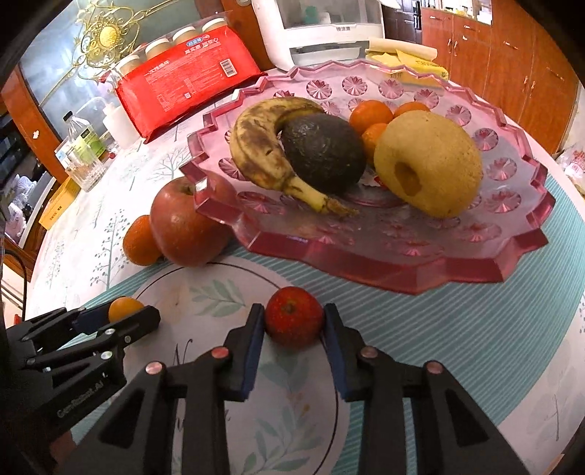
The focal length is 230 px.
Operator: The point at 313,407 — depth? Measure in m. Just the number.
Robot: 0.102
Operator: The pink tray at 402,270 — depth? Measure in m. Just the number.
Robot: 0.061
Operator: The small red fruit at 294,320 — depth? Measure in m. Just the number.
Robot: 0.103
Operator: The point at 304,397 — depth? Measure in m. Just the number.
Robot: 0.106
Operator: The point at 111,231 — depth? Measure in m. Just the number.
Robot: 0.221
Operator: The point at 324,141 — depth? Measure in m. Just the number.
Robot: 0.134
